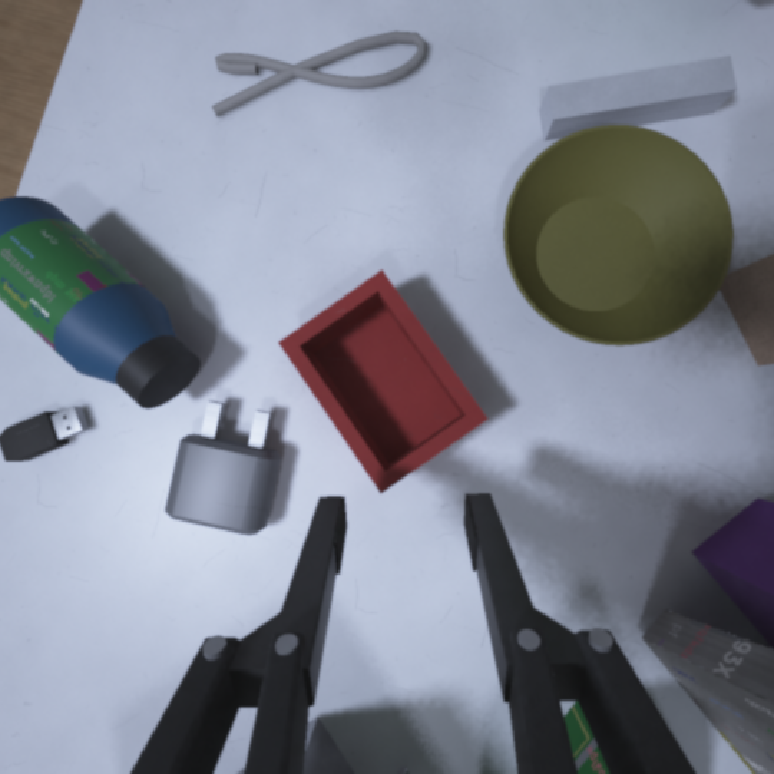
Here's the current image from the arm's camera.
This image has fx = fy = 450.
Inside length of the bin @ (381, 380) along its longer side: 2.4 inches
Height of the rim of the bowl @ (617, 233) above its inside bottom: 0.9 inches
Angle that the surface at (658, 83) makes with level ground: 0 deg
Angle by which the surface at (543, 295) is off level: 51 deg
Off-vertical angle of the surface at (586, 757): 0 deg
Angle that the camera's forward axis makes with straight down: 6 deg
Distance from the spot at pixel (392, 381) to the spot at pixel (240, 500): 3.2 inches
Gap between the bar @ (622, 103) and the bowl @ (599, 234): 0.6 inches
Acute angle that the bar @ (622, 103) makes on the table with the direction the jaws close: 7 deg
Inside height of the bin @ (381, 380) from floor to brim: 0.9 inches
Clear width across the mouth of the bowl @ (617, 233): 3.5 inches
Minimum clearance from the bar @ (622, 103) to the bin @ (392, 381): 4.0 inches
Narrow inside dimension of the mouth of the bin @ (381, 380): 1.5 inches
